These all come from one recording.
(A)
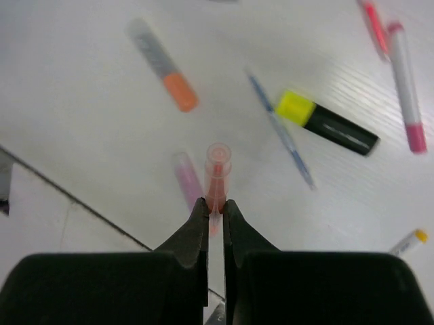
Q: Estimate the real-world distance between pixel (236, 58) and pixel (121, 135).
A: 18.7 cm
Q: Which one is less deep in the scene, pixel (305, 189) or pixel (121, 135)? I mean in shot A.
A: Pixel (305, 189)
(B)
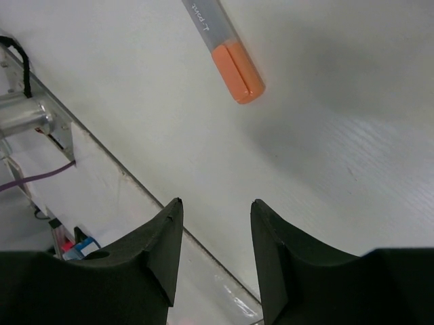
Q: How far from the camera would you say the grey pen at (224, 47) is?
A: 18.8 cm
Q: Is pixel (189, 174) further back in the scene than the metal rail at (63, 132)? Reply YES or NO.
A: NO
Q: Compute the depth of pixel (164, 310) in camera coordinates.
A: 9.7 cm
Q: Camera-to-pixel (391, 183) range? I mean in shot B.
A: 17.6 cm
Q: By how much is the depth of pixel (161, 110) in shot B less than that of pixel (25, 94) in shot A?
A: 11.4 cm
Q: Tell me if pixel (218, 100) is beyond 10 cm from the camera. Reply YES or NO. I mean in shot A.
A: YES
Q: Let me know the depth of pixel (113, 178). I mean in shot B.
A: 42.7 cm
